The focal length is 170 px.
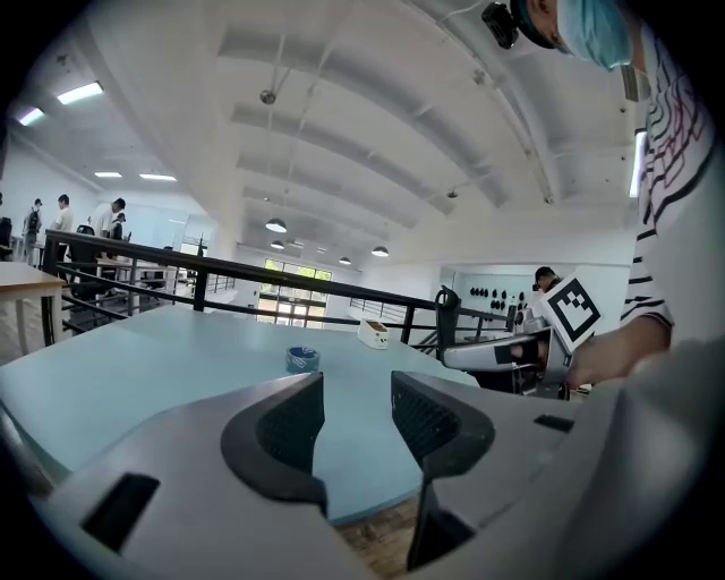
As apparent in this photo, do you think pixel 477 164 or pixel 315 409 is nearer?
pixel 315 409

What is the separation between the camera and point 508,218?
10.462ft

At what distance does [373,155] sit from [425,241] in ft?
10.08

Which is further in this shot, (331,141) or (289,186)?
(289,186)

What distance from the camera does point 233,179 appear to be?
3.20m

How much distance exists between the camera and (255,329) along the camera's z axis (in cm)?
67.1

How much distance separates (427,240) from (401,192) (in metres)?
1.79

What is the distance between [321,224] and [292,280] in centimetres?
536.7

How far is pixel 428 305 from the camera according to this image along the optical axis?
142.2cm

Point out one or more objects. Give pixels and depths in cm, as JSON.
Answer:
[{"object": "tape roll", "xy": [301, 359], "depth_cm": 38.5}]

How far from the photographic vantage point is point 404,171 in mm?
3402

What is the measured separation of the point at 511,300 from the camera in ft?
13.80

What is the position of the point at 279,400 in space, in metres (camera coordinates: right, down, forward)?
(-0.035, 0.047, 0.061)

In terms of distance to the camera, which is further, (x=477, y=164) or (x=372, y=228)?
(x=372, y=228)

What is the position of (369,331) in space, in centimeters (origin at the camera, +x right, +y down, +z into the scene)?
(3.7, 19.4, 78.3)

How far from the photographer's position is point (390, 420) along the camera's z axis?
0.28 m

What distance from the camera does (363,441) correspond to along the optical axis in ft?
0.74

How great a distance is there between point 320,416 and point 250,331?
0.70 meters
